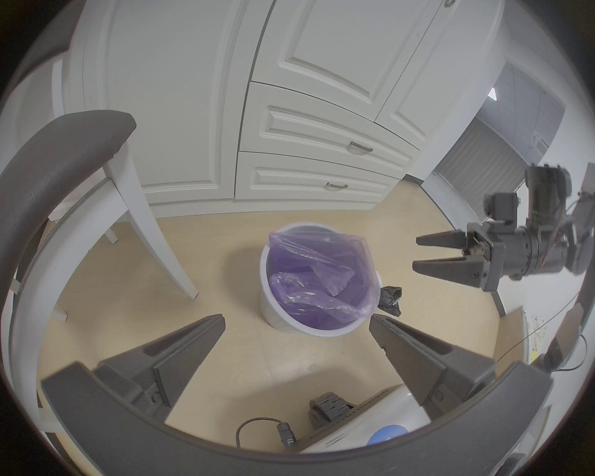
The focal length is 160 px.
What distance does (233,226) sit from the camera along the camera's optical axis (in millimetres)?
564

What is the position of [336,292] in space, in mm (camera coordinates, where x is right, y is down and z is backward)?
(69, 95, -272)

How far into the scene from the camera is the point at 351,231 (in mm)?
762

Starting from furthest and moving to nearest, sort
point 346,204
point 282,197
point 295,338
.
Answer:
1. point 346,204
2. point 282,197
3. point 295,338

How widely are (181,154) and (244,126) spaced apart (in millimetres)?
183

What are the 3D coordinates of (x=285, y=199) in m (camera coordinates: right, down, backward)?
(-0.048, -0.158, -0.626)

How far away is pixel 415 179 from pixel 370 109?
199.6 cm

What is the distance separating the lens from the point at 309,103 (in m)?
0.336

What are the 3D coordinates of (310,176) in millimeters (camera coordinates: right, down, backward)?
(48, -228, -560)

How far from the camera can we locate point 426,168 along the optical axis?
5.295ft

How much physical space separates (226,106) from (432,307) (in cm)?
115.1

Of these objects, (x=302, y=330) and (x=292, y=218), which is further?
(x=292, y=218)

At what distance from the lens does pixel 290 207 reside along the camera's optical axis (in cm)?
68.3

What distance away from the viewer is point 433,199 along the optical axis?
71.55 inches

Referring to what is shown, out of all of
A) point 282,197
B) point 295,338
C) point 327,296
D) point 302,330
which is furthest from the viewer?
point 282,197

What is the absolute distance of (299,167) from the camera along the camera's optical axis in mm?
511

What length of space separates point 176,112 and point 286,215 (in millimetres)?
522

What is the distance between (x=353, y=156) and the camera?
529 millimetres

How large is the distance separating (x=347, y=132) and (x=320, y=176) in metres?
0.188

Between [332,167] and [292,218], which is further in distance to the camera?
[292,218]

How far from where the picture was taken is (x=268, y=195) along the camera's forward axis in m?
0.575

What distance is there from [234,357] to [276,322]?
0.151 metres
